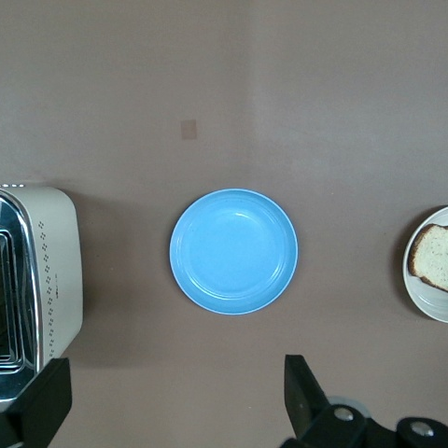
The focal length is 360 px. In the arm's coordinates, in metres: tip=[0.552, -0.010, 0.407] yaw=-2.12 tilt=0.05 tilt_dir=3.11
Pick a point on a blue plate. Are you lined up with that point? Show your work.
Blue plate: pixel (233, 242)
Going straight down, the gripper lands at: (189, 234)
Offset right in the picture ≈ 0.069 m
Offset up in the picture ≈ -0.014 m
Picture right, in the arm's axes = (cos(yaw), sin(yaw)) = (cos(-2.12), sin(-2.12)) = (-0.522, -0.853)
Picture up, in the arm's axes = (-sin(yaw), cos(yaw)) = (0.853, -0.522)
Move = offset right × picture right + offset up × picture up = 0.069 × (-0.522, -0.853) + (-0.014) × (0.853, -0.522) = (-0.048, -0.052) m
Goal = tip + move = (0.552, -0.010) + (-0.048, -0.052) = (0.504, -0.062) m
Distance to move = √((-0.048)² + (-0.052)²) = 0.071 m
Lined up (within 0.02 m)? 0.071 ≥ 0.02, so no
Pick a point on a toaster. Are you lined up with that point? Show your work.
Toaster: pixel (9, 235)
Going straight down, the gripper lands at: (189, 234)
Offset right in the picture ≈ -0.192 m
Offset up in the picture ≈ 0.029 m
Picture right, in the arm's axes = (cos(yaw), sin(yaw)) = (cos(-2.12), sin(-2.12)) = (-0.522, -0.853)
Picture up, in the arm's axes = (-sin(yaw), cos(yaw)) = (0.853, -0.522)
Move = offset right × picture right + offset up × picture up = -0.192 × (-0.522, -0.853) + 0.029 × (0.853, -0.522) = (0.125, 0.149) m
Goal = tip + move = (0.552, -0.010) + (0.125, 0.149) = (0.677, 0.139) m
Distance to move = √(0.125² + 0.149²) = 0.194 m
Lined up (within 0.02 m)? 0.194 ≥ 0.02, so no
